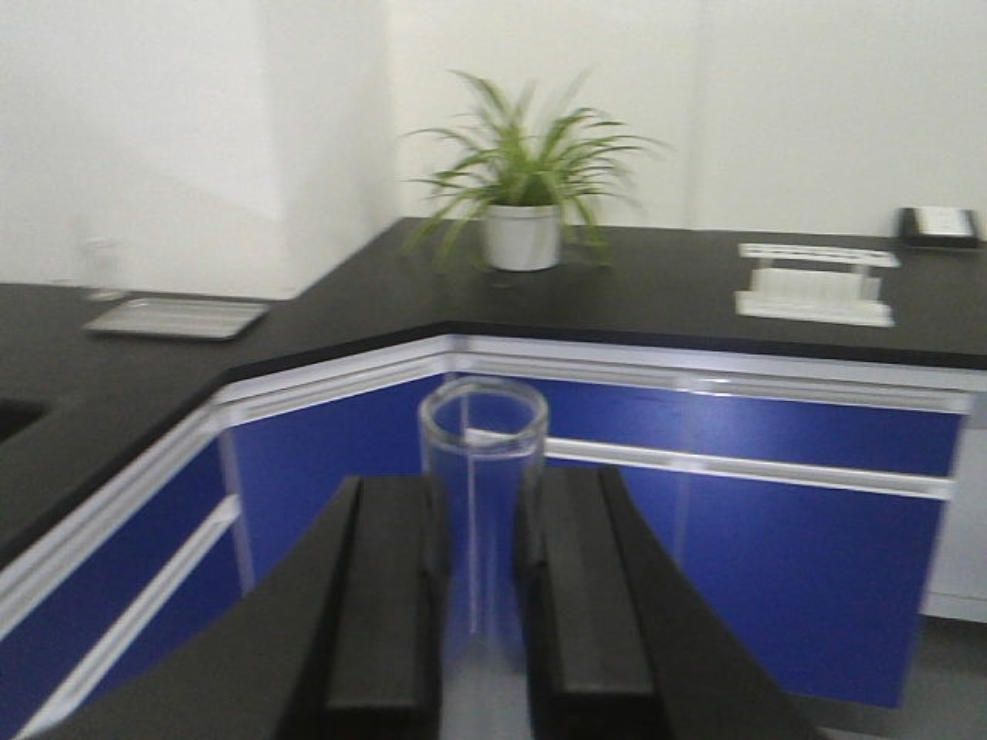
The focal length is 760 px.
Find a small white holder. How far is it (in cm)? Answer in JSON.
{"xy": [835, 296], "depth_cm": 122.4}
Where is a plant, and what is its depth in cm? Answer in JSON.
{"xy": [560, 162], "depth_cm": 144.7}
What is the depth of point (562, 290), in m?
1.361
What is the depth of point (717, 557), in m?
1.299
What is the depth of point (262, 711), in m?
0.063
